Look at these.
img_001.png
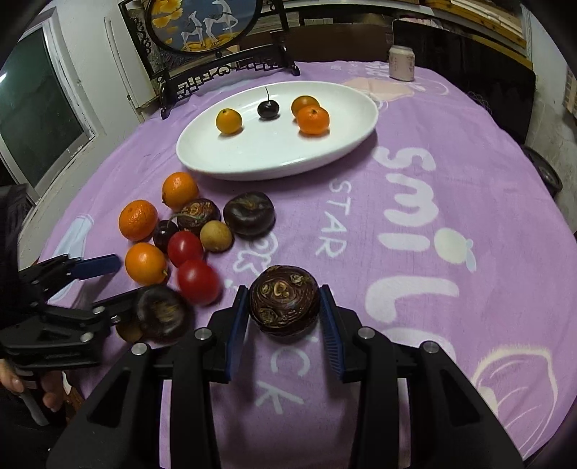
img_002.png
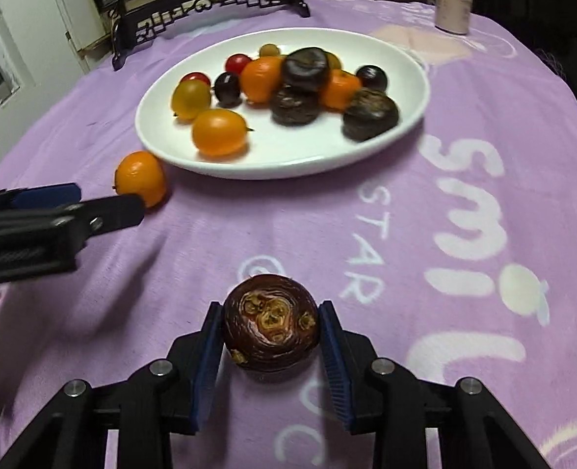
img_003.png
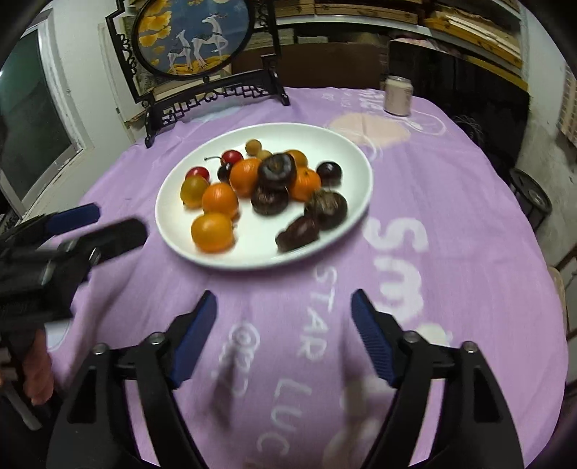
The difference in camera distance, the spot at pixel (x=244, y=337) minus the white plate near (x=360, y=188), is -5.6 cm.
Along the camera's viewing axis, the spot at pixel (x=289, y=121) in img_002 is 22.3 cm out.
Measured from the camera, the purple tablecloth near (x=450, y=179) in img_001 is 17.2 cm away.
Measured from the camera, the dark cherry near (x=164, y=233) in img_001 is 16.7 cm away.
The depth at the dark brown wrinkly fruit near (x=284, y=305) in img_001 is 10.4 cm.
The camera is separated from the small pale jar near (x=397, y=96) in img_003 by 36.9 cm.
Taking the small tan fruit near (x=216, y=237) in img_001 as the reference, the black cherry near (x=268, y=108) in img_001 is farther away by 11.2 cm.
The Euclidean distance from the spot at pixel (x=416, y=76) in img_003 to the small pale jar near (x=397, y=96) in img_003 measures 294.7 cm.
